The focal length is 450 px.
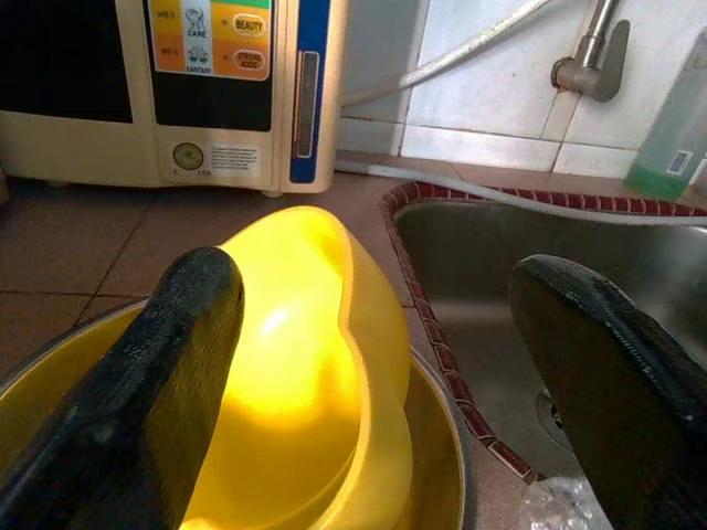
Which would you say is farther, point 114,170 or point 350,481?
point 114,170

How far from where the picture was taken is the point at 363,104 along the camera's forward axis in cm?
45.4

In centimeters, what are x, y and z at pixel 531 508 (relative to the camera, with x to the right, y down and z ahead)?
(5.4, 7.4, 13.5)

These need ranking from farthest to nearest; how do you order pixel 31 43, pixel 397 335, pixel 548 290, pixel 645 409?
pixel 31 43
pixel 397 335
pixel 548 290
pixel 645 409

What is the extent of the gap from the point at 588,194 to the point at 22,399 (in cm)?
51.9

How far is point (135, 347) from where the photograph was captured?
0.211 ft

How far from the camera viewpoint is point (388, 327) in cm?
13.2

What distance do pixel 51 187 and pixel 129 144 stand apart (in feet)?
0.263

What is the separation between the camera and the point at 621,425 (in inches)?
2.67

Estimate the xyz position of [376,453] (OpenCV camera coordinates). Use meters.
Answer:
(0.004, 0.040, 0.096)

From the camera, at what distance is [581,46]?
0.433 meters

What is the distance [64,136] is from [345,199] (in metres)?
0.202

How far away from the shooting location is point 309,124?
300 millimetres

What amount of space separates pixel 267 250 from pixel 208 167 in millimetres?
143

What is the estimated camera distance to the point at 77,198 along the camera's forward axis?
0.305m

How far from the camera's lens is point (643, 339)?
6.7 centimetres

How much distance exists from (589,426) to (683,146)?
0.536 m

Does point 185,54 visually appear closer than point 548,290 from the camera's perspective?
No

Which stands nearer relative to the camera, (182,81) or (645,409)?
(645,409)

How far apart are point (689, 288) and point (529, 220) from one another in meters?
0.223

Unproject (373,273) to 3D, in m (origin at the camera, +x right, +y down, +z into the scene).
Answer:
(0.005, 0.002, 0.143)

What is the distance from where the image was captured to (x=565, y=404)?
0.083 meters

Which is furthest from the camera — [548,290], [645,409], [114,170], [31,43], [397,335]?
[114,170]
